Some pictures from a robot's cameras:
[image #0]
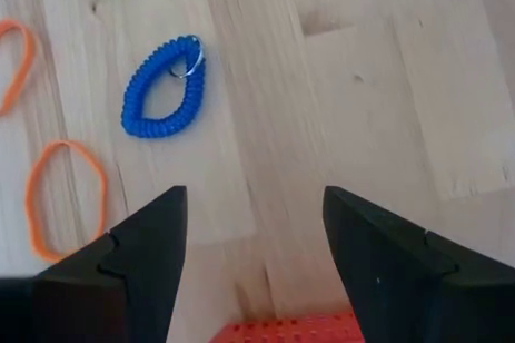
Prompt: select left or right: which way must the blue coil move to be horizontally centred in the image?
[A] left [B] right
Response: [B] right

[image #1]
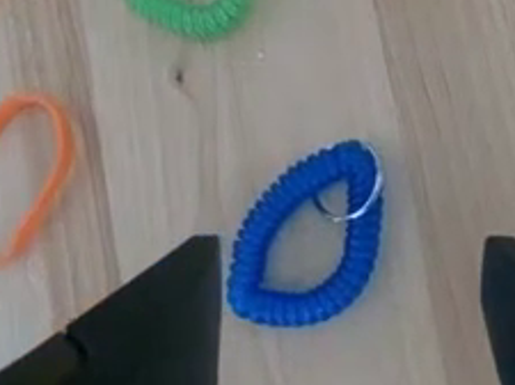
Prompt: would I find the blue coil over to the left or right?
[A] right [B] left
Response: [A] right

